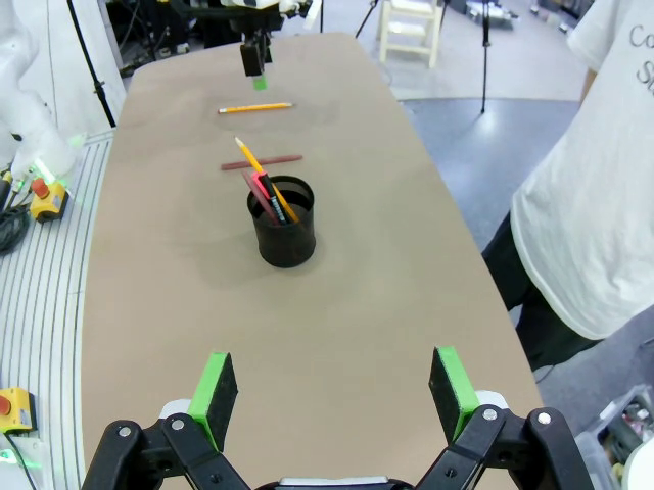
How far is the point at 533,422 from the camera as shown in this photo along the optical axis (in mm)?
84

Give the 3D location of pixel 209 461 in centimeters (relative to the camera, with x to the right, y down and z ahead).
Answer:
(-3.0, 5.2, 8.0)

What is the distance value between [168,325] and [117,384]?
0.359ft

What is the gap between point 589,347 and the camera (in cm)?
63.2

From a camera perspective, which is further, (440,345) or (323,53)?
(323,53)

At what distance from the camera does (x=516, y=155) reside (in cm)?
205.1

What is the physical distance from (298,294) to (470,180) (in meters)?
1.718

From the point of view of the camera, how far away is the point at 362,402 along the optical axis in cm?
41.6

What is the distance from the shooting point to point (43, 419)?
488mm

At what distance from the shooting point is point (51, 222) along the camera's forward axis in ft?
2.364

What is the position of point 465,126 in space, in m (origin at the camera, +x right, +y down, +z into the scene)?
(0.878, -0.831, 2.173)

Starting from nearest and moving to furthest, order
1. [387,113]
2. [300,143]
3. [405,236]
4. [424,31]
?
[405,236], [300,143], [387,113], [424,31]

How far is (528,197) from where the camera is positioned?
0.623 metres

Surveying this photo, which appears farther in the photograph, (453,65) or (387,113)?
(453,65)

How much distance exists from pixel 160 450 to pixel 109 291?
18.98 inches

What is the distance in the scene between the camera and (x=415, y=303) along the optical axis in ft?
1.594

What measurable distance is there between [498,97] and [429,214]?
7.874 ft

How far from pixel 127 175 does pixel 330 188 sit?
1.238ft

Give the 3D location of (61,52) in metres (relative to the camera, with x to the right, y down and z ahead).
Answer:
(-1.259, -0.962, 1.236)

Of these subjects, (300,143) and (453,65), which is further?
(453,65)

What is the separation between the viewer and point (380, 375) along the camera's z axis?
43.4cm

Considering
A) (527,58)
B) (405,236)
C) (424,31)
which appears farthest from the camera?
(527,58)

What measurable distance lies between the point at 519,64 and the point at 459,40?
59.7 cm
